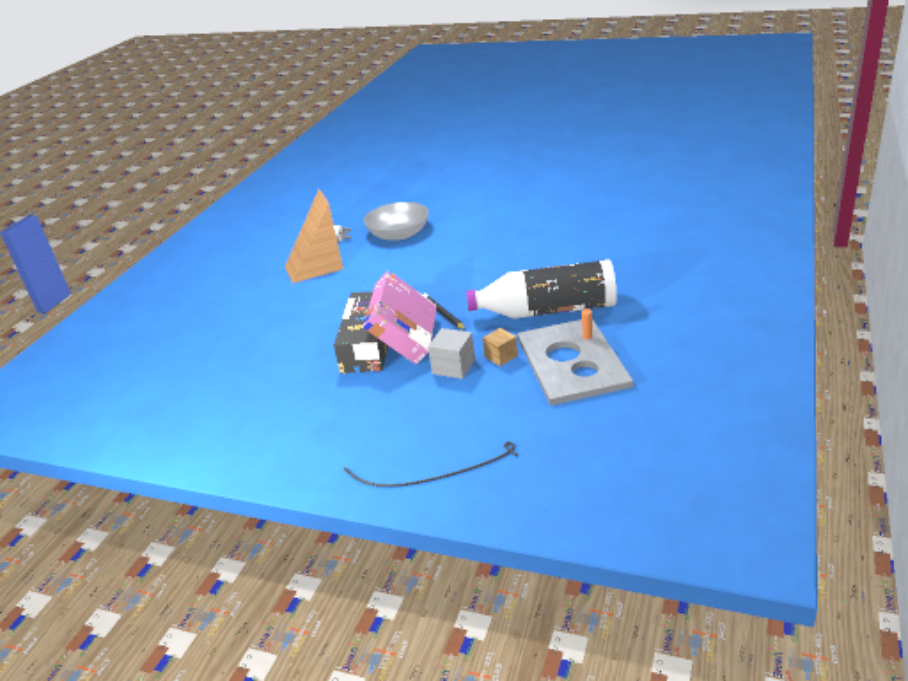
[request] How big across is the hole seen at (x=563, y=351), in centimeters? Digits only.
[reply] 4.7
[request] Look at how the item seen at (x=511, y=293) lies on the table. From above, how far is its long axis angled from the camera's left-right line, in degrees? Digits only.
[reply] 3
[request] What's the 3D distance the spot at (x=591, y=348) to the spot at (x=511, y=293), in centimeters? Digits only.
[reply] 14.1
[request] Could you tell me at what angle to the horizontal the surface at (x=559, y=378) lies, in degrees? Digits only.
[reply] 0
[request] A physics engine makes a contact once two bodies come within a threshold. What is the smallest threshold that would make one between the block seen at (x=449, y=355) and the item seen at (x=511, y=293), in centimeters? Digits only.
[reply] 7.7
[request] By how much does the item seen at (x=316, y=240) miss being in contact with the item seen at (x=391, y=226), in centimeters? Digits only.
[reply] 6.7
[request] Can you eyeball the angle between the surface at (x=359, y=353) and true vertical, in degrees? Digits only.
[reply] 1
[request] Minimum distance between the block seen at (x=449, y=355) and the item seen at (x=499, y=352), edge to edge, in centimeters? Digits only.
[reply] 1.4
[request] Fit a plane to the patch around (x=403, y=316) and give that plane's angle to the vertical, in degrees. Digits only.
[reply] 44
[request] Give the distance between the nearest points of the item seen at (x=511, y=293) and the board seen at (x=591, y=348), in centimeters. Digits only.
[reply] 2.0
